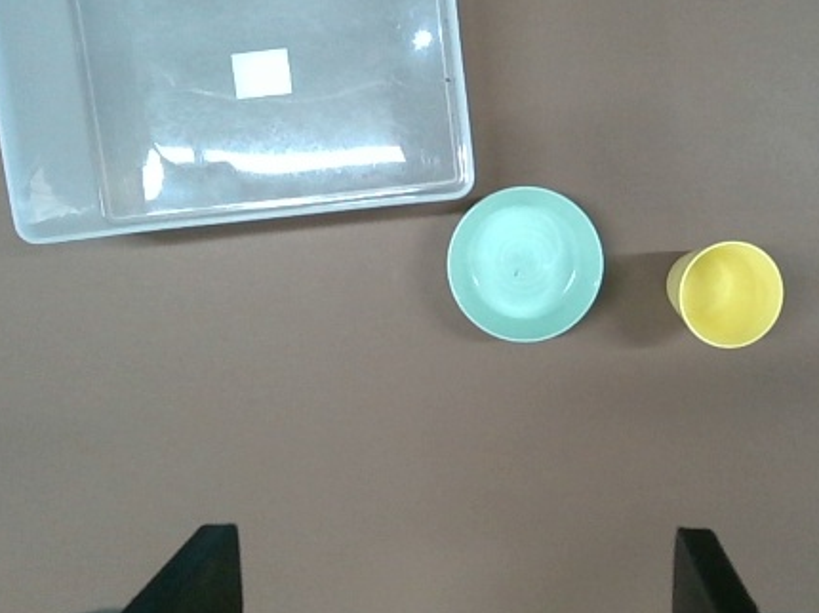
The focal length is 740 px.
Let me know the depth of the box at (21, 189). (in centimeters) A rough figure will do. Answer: 51 cm
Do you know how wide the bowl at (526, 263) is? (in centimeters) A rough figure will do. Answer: 12 cm
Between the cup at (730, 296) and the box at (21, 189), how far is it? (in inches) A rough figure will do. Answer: 21 in
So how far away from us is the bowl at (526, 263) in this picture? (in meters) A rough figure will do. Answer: 0.61 m
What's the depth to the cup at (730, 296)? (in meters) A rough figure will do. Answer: 0.60 m
